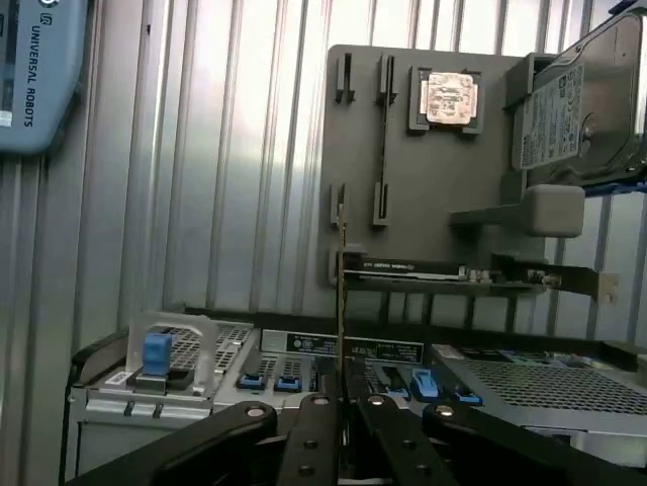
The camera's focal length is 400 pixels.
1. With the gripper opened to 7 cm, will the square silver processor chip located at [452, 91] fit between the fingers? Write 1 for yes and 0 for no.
1
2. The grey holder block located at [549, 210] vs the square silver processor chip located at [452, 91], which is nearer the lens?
the grey holder block
